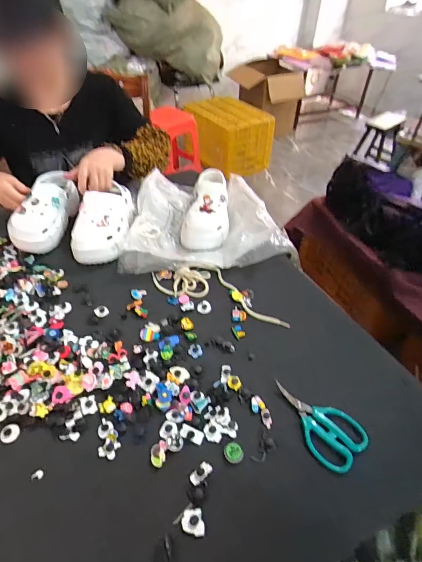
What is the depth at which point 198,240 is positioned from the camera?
79.7cm

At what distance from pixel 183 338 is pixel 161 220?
1.035 feet

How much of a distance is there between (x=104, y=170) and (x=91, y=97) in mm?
286

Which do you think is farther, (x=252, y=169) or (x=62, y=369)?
(x=252, y=169)

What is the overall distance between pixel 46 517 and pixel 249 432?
292 millimetres

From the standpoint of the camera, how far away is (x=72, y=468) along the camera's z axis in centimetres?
47.6

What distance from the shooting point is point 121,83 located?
1367mm

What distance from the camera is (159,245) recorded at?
2.640 ft

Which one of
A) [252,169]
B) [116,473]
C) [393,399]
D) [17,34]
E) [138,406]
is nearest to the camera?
[116,473]

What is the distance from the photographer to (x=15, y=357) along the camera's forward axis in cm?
59.0

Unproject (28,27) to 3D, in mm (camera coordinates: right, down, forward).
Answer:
(-458, -637, 861)

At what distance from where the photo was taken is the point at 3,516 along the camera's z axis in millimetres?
446

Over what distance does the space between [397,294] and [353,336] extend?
2.872 feet

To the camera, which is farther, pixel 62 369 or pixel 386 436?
pixel 386 436

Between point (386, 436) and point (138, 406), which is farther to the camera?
point (386, 436)

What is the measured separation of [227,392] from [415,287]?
104.6 cm

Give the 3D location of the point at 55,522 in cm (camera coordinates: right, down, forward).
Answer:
(-20.2, 31.4, 44.5)

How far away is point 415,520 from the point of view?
2.370 feet

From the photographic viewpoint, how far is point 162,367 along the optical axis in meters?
0.578

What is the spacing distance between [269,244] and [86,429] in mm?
514

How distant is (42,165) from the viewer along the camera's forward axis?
1025 millimetres

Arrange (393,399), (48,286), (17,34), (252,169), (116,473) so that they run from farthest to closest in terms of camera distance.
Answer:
(252,169)
(17,34)
(48,286)
(393,399)
(116,473)

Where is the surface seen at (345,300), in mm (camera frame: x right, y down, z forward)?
(664, 94, 1690)
